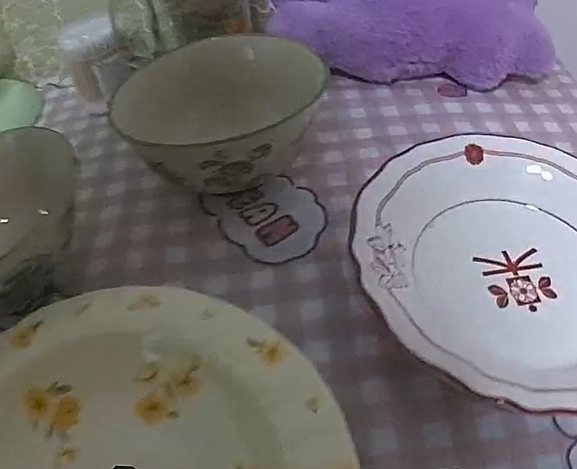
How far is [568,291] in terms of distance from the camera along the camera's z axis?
0.246 m

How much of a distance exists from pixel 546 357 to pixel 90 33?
0.380m

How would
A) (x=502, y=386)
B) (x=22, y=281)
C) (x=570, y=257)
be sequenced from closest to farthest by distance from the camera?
(x=502, y=386) → (x=22, y=281) → (x=570, y=257)

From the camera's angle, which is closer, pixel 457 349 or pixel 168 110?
pixel 457 349

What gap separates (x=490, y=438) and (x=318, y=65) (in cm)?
21.6

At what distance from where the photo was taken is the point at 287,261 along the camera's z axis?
281 millimetres

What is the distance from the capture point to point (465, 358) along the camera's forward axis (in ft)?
0.655

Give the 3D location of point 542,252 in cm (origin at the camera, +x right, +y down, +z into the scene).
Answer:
(13.9, 0.5, 26.5)

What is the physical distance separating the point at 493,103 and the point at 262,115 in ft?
0.590

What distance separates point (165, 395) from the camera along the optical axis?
0.717 feet

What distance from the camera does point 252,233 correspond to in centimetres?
29.7

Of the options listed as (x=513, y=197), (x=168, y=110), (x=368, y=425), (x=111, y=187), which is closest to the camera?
(x=368, y=425)

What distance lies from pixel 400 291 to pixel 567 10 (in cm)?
39.5

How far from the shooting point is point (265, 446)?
0.613ft

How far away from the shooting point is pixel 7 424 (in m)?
0.207

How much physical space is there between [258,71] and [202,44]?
0.043m

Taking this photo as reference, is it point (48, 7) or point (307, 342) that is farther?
point (48, 7)

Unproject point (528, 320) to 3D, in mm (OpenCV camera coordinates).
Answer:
(119, 38, 238)

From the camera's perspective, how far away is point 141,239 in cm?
30.5

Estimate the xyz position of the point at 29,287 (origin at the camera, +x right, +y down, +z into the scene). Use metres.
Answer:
(-0.131, 0.022, 0.243)

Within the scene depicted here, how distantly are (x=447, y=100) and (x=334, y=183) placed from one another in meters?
0.130

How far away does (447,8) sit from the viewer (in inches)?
13.92
